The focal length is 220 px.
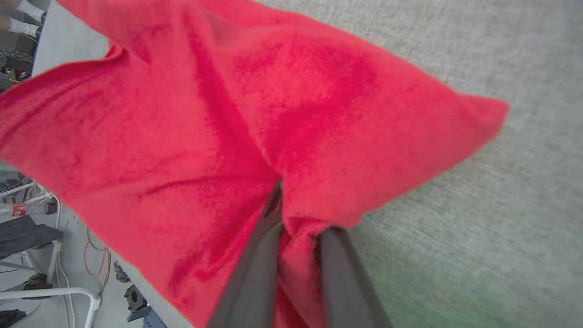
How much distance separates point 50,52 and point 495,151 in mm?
418

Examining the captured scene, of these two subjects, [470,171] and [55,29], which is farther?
[55,29]

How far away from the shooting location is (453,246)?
0.244 feet

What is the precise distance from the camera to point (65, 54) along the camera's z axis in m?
0.23

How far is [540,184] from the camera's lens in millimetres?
64

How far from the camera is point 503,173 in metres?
0.07

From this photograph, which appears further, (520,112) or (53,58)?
(53,58)

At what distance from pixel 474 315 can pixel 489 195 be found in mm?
41

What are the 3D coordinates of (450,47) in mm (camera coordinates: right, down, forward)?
(55, -39, 75)

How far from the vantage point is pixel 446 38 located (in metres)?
0.07

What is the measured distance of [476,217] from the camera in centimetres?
7.1

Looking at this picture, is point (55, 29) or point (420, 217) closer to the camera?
point (420, 217)

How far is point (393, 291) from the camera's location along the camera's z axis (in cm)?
8.3

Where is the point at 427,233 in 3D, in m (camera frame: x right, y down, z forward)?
(0.048, 0.025, 0.078)

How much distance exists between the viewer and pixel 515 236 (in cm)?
6.7

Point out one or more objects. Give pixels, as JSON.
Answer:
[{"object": "garment", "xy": [227, 113]}]
